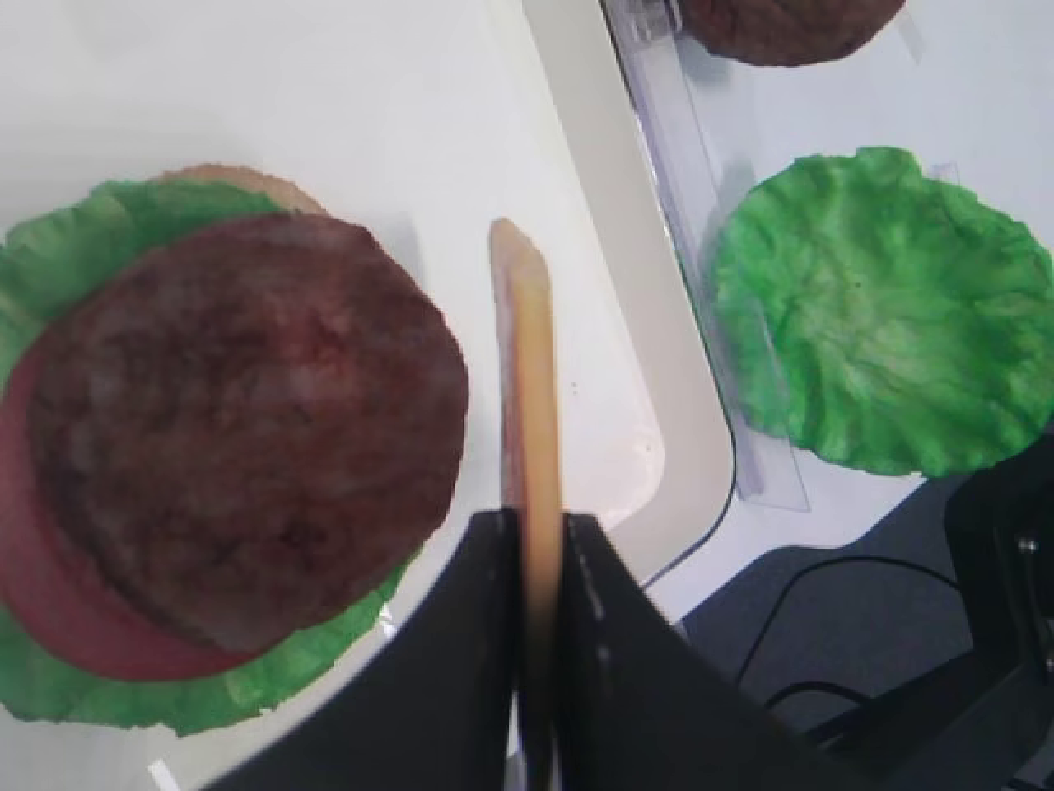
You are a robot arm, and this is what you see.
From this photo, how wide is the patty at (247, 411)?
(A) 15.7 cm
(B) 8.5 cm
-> (B) 8.5 cm
